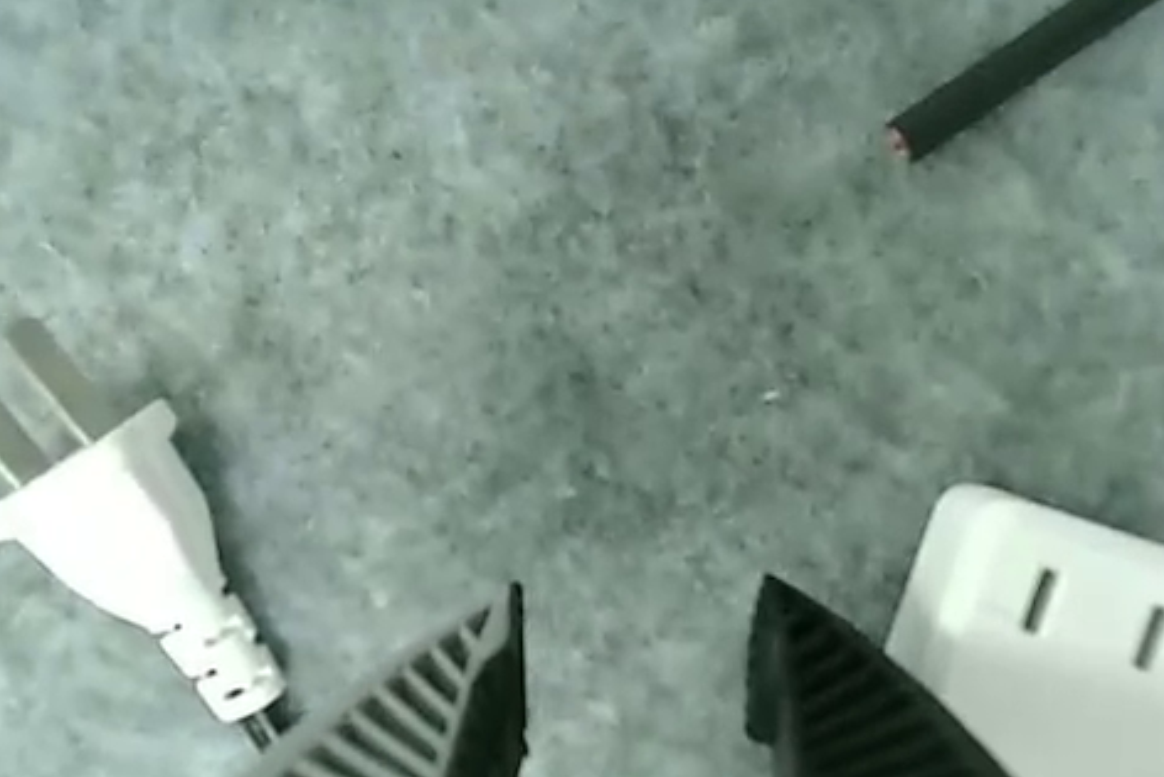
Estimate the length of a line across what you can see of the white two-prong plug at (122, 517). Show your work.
Real size ≈ 2.0 cm
Opposite edges: (68, 586), (175, 450)
Size in pixels = √((175 - 68)² + (586 - 450)²) = 173 px
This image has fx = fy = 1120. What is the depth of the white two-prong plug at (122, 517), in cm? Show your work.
Depth = focal length × real size / size in pixels = 1120 × 2.0 / 173 = 12.9 cm
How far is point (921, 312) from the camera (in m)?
0.121
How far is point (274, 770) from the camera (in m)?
0.094
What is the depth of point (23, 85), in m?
0.127
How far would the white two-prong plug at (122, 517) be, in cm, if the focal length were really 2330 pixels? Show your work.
Depth = focal length × real size / size in pixels = 2330 × 2.0 / 173 = 26.9 cm
